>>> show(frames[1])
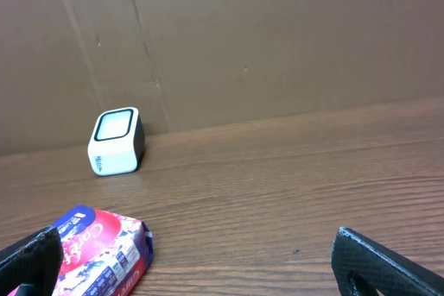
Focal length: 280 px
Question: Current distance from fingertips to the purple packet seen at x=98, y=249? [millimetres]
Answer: 221 mm.

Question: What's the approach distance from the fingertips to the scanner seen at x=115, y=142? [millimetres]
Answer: 387 mm.

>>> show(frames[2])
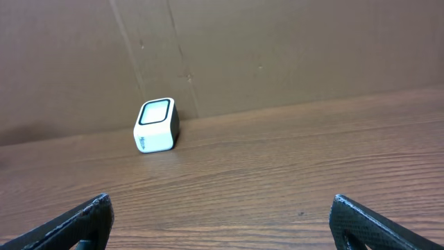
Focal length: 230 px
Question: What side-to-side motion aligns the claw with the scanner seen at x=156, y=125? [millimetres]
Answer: Left by 147 mm.

